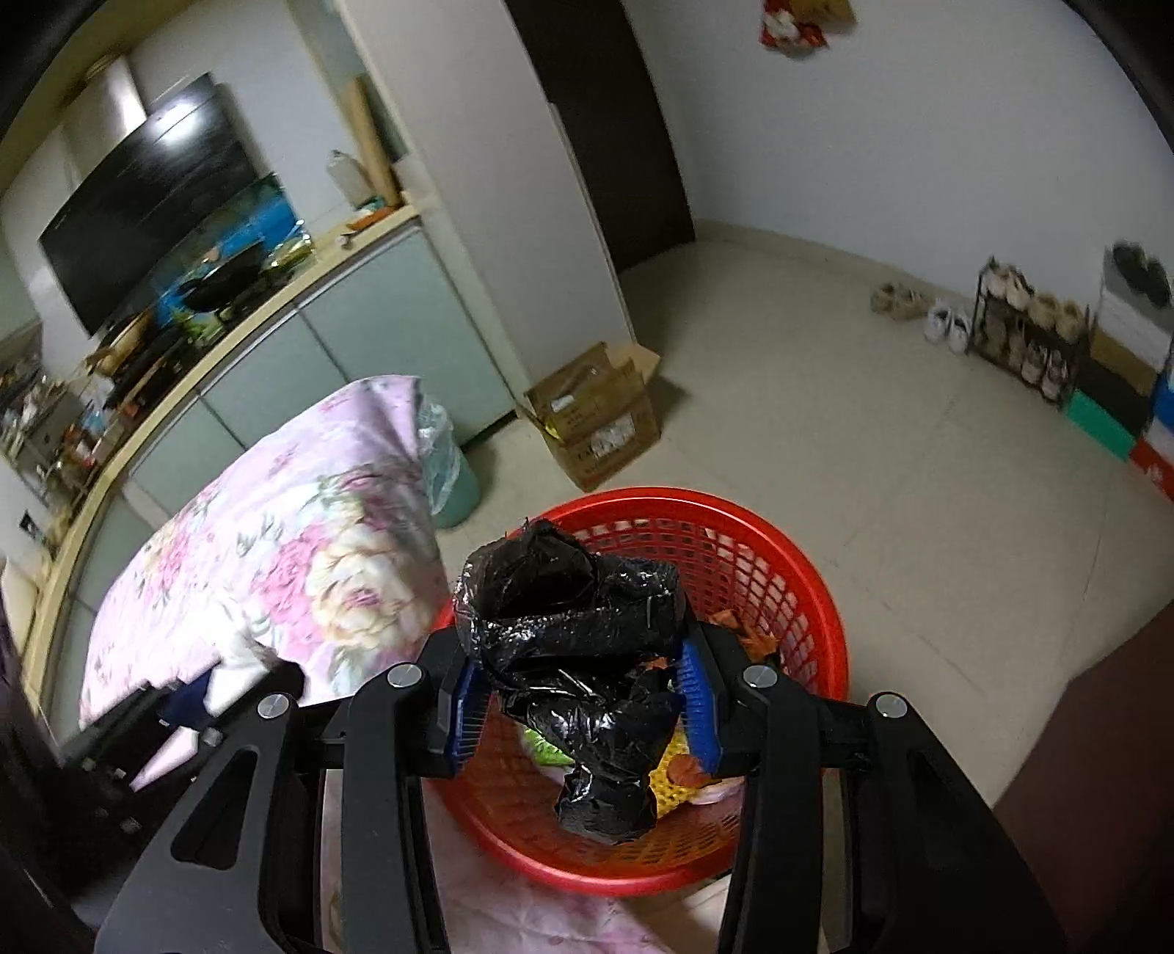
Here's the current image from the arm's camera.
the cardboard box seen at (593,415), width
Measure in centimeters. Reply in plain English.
For the cardboard box seen at (593,415), the width is 31.7 centimeters.

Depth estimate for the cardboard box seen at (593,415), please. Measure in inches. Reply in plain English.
The camera sees the cardboard box seen at (593,415) at a depth of 41.3 inches.

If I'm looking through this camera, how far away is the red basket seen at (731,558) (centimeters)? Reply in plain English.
Seen from the camera, the red basket seen at (731,558) lies at a depth of 23.5 centimeters.

